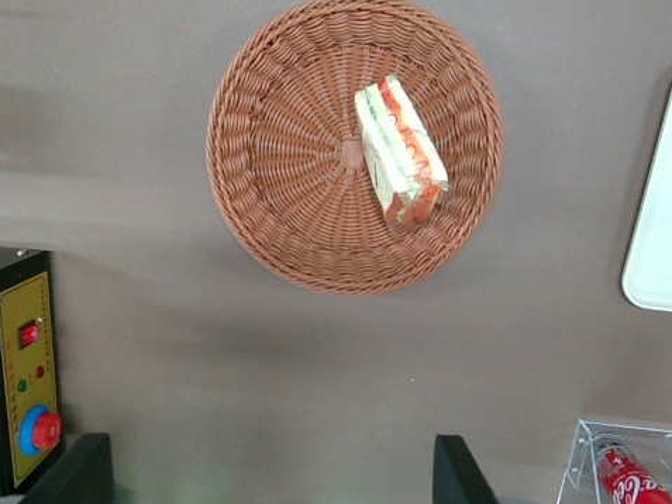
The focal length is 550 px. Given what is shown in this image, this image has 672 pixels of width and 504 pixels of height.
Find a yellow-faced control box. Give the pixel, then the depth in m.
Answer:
(21,372), 0.582 m

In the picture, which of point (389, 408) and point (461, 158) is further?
point (389, 408)

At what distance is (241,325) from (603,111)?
1.513ft

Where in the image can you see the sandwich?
(402, 154)

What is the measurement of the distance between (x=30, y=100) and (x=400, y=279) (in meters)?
0.454

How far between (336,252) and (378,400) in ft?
0.646

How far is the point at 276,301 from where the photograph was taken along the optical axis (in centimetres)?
64.1

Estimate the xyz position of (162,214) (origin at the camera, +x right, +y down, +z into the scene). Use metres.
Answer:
(-0.199, -0.043, 0.623)

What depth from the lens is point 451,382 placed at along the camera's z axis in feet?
2.148

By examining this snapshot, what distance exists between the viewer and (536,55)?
0.568 m

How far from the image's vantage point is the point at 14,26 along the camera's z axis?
58.3cm

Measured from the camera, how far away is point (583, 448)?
0.656 meters

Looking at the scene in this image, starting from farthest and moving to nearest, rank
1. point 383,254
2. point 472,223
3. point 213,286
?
point 213,286, point 383,254, point 472,223

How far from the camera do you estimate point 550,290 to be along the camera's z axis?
0.624 meters

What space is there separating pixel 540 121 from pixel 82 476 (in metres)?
0.566

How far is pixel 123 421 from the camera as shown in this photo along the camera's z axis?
686mm

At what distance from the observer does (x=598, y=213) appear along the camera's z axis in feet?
1.976

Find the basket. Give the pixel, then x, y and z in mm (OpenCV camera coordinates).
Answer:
(288, 133), at (-51, -126, 585)

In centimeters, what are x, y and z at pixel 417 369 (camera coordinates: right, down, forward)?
(9.7, 14.1, 65.3)
